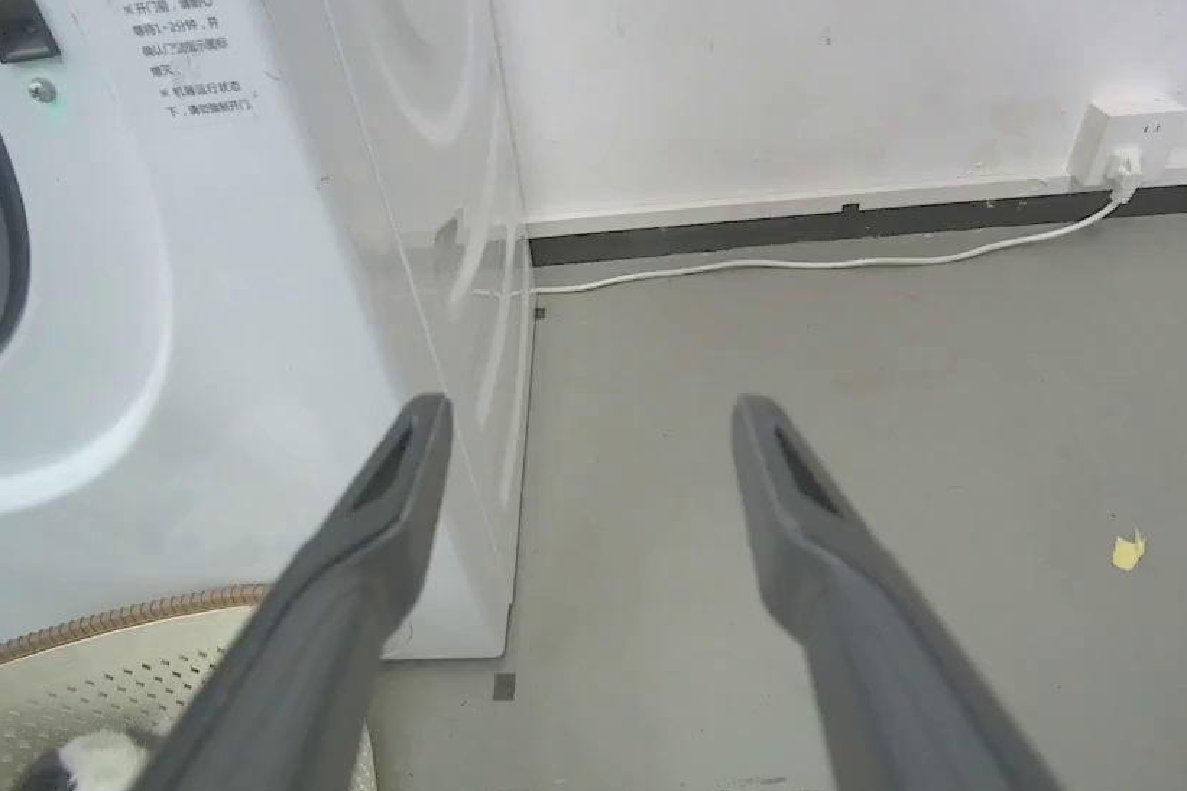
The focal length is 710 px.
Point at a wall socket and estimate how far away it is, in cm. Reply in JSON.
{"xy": [1137, 123], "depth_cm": 76.3}
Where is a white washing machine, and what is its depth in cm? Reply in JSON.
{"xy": [90, 203], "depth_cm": 29.1}
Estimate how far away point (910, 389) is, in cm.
70.9
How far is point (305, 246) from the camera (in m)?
0.279
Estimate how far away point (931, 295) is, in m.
0.803
